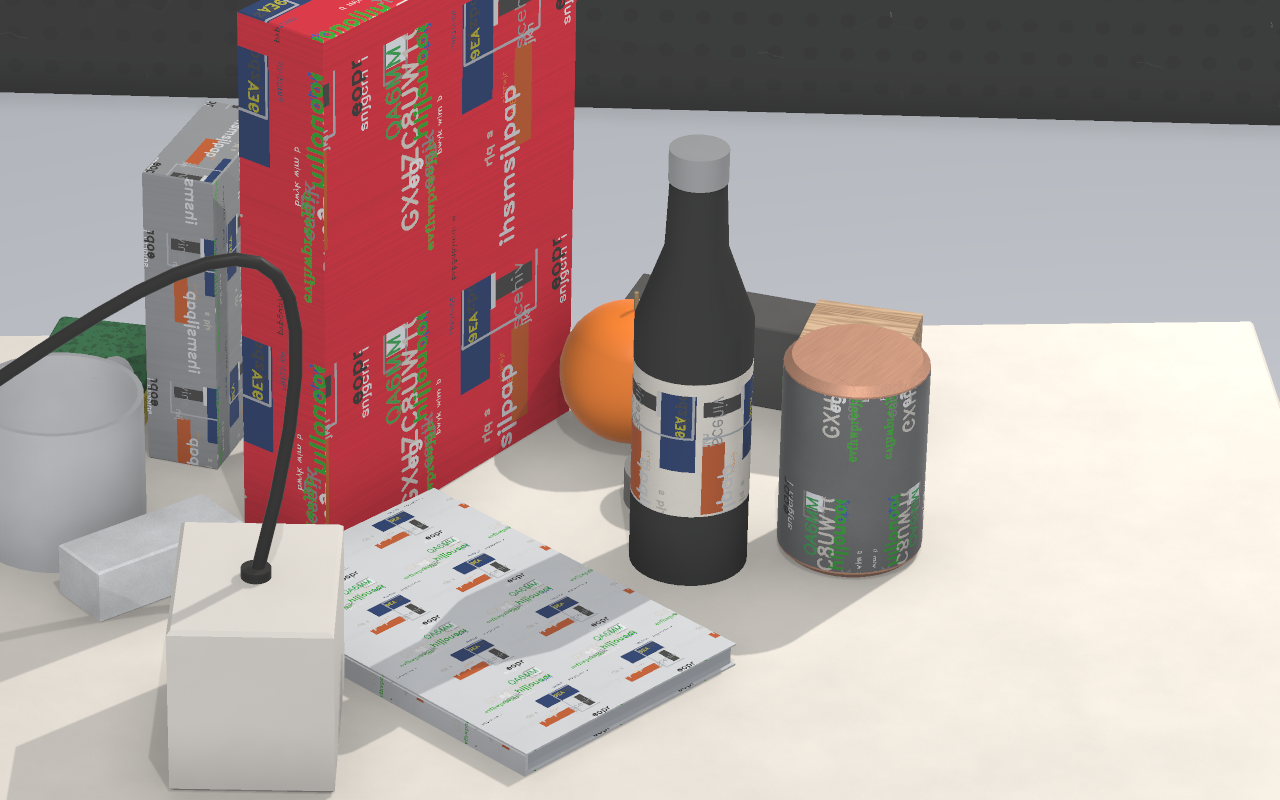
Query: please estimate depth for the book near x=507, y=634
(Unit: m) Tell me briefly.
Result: 2.76m or so.
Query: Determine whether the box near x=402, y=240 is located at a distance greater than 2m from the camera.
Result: Yes
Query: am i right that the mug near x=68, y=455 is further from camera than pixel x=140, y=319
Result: No
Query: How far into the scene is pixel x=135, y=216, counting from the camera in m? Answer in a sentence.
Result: It's roughly 5.20m from the lens.
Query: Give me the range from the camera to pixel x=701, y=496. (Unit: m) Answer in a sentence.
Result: That's 2.81m.
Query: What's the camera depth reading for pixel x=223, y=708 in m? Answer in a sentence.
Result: The depth is 2.63m.
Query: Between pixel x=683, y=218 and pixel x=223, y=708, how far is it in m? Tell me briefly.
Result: Somewhere around 0.34m.
